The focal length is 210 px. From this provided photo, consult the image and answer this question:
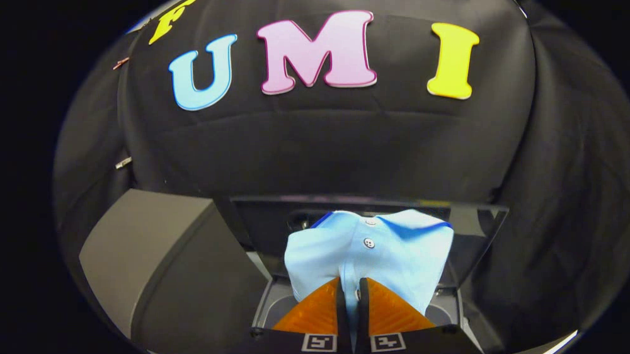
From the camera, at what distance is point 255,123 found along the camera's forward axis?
2.179 feet

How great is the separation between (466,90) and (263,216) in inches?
25.45

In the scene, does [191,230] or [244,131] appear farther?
[244,131]

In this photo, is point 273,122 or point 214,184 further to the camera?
point 214,184

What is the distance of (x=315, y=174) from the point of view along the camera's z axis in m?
0.729

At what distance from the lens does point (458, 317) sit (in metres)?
0.194

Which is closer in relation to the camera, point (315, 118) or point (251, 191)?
point (315, 118)

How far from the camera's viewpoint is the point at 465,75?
41.5 centimetres

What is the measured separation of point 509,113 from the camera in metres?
0.415

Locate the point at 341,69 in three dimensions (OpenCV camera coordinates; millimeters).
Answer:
(57, -354, 513)

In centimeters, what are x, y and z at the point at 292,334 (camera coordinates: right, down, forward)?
(-1.4, 7.2, 6.0)

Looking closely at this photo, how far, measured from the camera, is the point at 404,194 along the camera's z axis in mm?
695

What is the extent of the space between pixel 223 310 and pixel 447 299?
0.392 m

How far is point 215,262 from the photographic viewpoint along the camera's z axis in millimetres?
280

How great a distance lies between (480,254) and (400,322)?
23.4 centimetres

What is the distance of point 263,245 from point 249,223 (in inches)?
1.98

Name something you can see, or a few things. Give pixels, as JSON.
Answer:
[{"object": "shirt", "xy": [382, 256]}, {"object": "washing machine", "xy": [167, 262]}]

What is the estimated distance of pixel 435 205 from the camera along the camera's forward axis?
0.619ft
